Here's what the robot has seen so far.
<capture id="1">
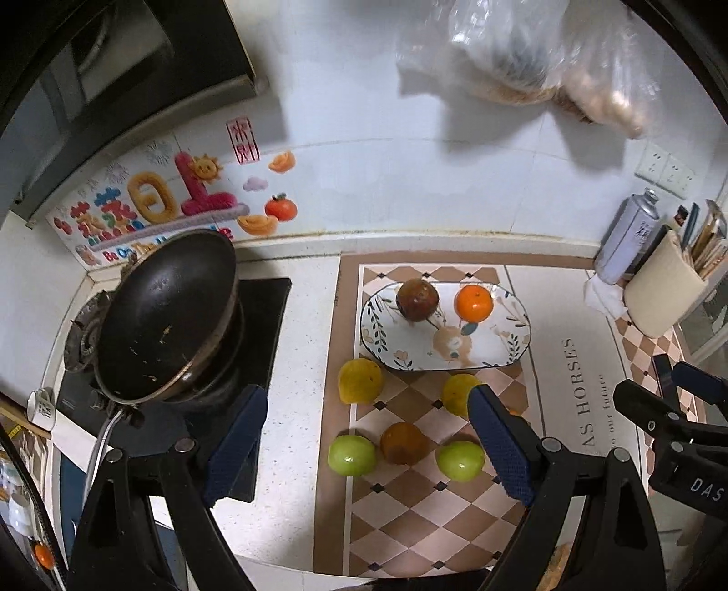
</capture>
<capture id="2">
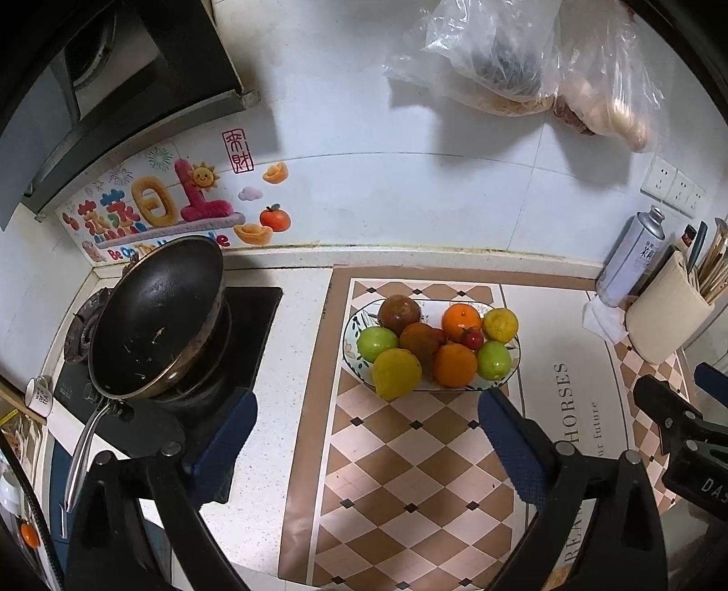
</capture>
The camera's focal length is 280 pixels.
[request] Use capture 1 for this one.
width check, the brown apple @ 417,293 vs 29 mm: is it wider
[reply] yes
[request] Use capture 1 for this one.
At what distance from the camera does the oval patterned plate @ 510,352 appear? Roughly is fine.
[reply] 390 mm or so.
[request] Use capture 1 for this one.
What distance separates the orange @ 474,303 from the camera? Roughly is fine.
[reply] I'd estimate 405 mm.
